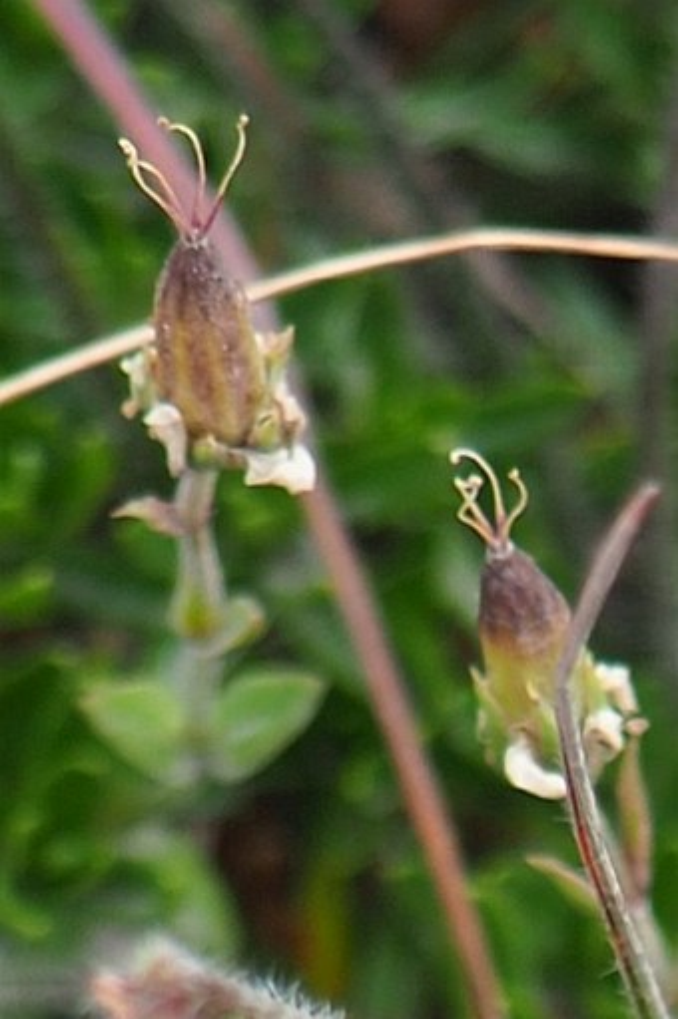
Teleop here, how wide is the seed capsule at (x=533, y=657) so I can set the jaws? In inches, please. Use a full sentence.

Measured across, the seed capsule at (x=533, y=657) comes to 0.2 in.

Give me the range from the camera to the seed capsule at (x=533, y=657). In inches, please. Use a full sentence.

The seed capsule at (x=533, y=657) has a depth from the camera of 4.5 in.

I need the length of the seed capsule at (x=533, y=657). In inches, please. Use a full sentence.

The longest measurement of the seed capsule at (x=533, y=657) is around 0.5 in.

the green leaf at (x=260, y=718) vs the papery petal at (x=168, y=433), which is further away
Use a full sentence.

As for the green leaf at (x=260, y=718) and the papery petal at (x=168, y=433), the farther away is the green leaf.

